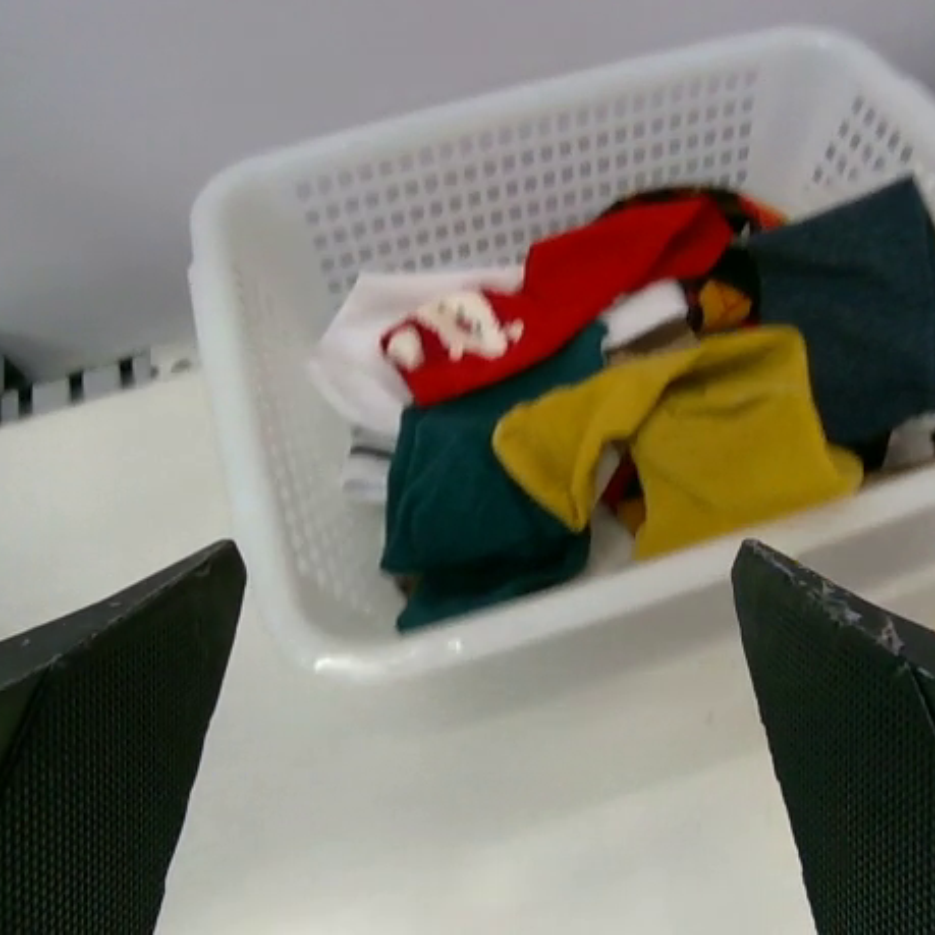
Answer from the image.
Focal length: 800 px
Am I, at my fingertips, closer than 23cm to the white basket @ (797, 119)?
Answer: No.
